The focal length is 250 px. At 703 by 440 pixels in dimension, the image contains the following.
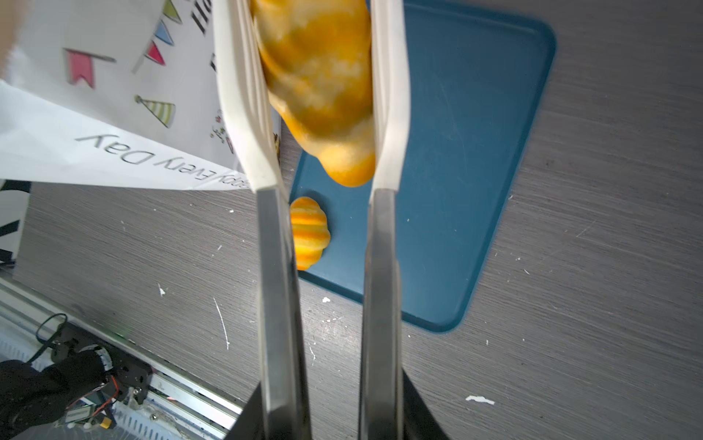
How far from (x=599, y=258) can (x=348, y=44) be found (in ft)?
1.27

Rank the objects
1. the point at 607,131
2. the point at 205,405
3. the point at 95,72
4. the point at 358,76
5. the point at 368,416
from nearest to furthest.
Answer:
the point at 368,416
the point at 358,76
the point at 95,72
the point at 607,131
the point at 205,405

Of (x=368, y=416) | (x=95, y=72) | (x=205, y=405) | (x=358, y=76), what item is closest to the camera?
(x=368, y=416)

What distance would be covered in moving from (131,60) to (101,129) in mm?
42

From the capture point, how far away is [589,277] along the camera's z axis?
29.8cm

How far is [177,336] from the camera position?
1.330 feet

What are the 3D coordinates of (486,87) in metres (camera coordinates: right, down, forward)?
(0.190, -0.159, 0.308)

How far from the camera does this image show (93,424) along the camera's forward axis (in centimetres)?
40.2

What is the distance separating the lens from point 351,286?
345 millimetres

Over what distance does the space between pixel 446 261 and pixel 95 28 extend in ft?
1.18

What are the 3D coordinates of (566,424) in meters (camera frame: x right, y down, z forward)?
(0.288, 0.234, 0.306)

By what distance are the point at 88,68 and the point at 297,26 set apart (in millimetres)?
119

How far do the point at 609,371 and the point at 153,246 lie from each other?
25.84 inches

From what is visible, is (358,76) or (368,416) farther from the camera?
(358,76)

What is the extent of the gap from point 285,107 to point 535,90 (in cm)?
34.5

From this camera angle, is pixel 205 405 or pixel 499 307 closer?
pixel 499 307

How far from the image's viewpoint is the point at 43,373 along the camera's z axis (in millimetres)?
344

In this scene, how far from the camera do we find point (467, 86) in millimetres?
312

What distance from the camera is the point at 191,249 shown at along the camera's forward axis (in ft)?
1.30

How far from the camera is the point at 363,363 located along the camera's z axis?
0.07m

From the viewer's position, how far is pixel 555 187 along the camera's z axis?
0.993ft

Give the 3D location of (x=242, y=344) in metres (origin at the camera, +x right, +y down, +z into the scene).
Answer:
(-0.144, 0.177, 0.384)

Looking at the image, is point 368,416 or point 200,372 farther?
point 200,372
